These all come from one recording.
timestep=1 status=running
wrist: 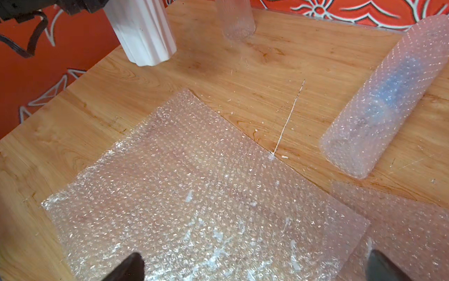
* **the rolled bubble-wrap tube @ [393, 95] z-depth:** 11.9 in
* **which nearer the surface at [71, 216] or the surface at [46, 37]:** the surface at [71, 216]
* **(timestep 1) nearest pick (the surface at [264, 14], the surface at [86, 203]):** the surface at [86, 203]
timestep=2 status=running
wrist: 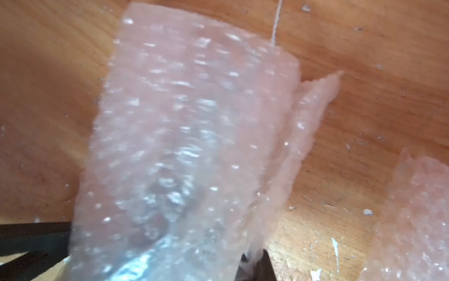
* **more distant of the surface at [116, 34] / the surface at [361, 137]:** the surface at [116, 34]
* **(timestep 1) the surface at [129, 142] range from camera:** 18.7 in
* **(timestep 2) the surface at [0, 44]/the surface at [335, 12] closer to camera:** the surface at [335, 12]
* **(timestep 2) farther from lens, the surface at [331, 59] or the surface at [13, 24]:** the surface at [13, 24]
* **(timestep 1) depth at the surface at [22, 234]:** 16.7 in
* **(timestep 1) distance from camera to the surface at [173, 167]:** 16.4 in
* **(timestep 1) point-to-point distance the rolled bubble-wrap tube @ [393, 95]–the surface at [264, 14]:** 16.9 in
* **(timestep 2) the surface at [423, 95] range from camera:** 4.5 in
